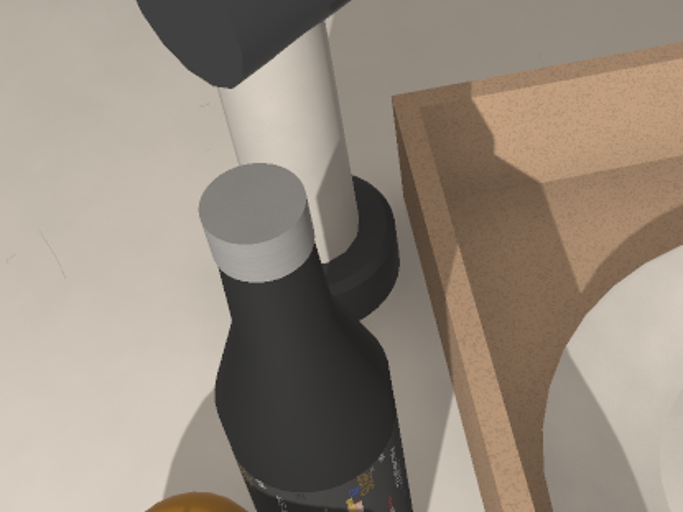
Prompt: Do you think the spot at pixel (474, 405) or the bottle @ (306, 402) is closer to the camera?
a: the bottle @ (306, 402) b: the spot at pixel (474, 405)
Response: a

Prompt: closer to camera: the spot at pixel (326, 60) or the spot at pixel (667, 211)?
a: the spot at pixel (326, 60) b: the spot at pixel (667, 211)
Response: a

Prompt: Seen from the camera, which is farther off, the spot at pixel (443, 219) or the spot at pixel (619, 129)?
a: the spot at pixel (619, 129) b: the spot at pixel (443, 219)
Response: a

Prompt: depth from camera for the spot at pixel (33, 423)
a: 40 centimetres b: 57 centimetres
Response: b

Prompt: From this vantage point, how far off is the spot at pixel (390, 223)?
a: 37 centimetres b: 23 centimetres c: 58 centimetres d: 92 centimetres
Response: c

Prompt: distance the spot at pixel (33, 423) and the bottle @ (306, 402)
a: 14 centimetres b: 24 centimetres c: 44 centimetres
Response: b

